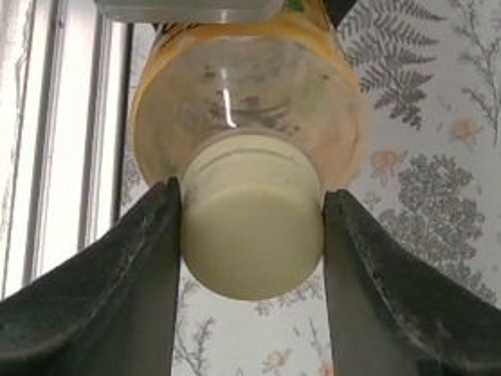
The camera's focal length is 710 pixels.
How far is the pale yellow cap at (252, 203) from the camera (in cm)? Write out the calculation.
Actual span ~ 3.5 cm
Edge pixels: (252, 132), (252, 301)
Span in pixels = 301 - 132 = 169 px
Distance from the camera = focal length * actual span / span in pixels = 710 * 3.5 / 169 = 14.7 cm
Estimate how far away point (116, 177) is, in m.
0.434
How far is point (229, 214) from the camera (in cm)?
13.8
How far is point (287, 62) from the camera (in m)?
0.167
